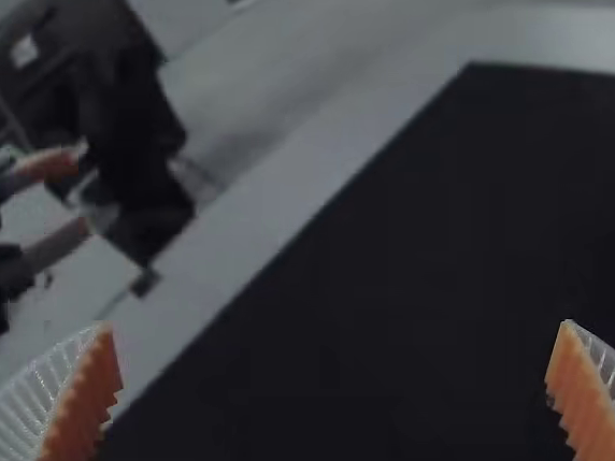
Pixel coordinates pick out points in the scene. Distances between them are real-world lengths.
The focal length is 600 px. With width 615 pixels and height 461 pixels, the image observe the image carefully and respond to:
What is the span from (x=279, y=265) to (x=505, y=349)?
1.040 ft

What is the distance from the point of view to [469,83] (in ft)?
2.760

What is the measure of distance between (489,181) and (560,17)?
1.543 ft

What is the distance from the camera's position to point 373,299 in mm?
580

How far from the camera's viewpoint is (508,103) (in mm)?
745

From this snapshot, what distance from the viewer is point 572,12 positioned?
884 millimetres

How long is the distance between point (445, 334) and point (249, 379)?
7.85 inches

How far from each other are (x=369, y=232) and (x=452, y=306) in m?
0.172

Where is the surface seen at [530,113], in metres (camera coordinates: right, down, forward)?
(0.284, -0.153, 0.701)

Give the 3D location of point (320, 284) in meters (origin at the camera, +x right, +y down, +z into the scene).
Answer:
(0.014, 0.058, 0.637)

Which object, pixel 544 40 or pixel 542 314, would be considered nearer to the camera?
pixel 542 314

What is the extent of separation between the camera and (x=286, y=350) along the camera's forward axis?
579mm

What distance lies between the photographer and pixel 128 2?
3.759 metres

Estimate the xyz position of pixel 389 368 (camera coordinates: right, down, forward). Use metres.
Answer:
(0.071, 0.120, 0.502)

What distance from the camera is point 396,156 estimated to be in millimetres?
771

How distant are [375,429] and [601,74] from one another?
56.3cm

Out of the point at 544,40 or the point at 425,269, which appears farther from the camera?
the point at 544,40

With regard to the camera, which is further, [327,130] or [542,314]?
[327,130]

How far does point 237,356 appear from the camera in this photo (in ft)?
1.991

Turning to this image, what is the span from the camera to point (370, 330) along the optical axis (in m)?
0.549

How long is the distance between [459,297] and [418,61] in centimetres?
59.1
